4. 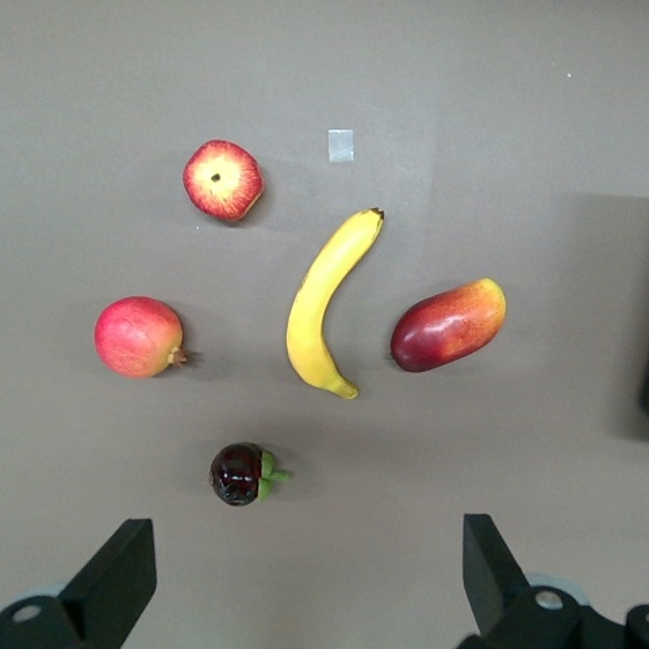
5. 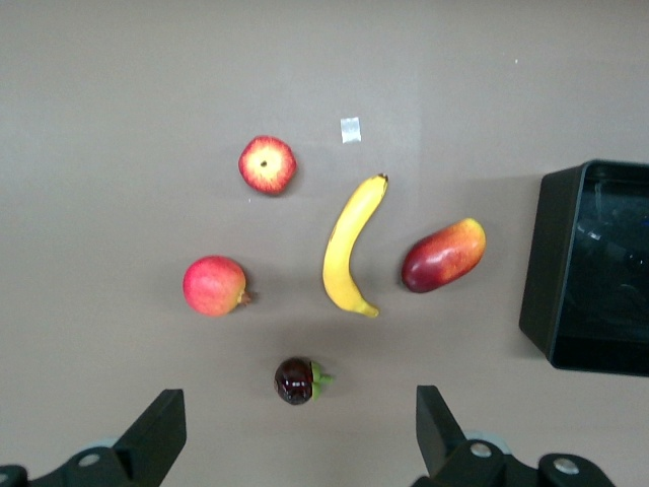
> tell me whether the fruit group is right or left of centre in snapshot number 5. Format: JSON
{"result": "right"}
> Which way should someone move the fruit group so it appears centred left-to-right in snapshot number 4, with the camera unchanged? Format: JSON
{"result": "right"}
